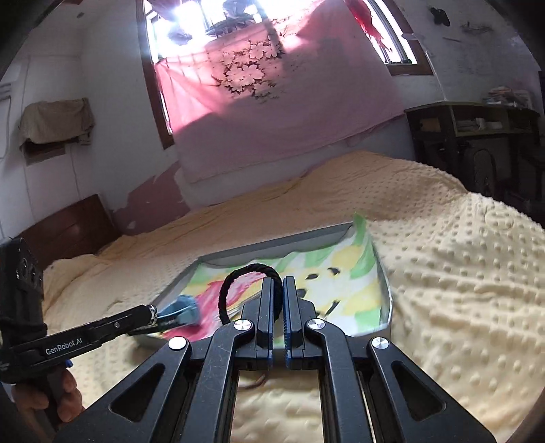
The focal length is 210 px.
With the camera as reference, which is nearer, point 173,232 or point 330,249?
point 330,249

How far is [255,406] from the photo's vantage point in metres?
0.119

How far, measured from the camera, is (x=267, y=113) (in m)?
0.995

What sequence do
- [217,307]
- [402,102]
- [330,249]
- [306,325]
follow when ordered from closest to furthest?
[306,325] < [217,307] < [330,249] < [402,102]

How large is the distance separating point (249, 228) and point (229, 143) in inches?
23.49

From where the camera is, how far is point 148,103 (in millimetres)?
1048

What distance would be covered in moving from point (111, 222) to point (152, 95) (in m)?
1.106

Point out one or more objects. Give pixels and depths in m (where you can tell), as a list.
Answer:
- black braided bracelet (250, 268)
- watch (184, 308): 0.239 m
- tray (273, 243): 0.399 m

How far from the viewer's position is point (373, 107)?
33.67 inches

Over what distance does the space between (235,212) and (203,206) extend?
1.152 feet

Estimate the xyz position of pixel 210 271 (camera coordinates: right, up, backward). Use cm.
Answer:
(-13.4, -8.8, -42.3)

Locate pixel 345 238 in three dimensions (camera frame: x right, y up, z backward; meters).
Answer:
(0.121, -0.015, -0.342)

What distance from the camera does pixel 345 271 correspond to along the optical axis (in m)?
0.267

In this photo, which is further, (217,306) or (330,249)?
(330,249)

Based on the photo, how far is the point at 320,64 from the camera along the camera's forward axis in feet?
2.736

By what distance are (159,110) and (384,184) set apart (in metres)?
1.364

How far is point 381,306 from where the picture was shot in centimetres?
17.3

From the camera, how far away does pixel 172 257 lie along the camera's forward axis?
585 mm
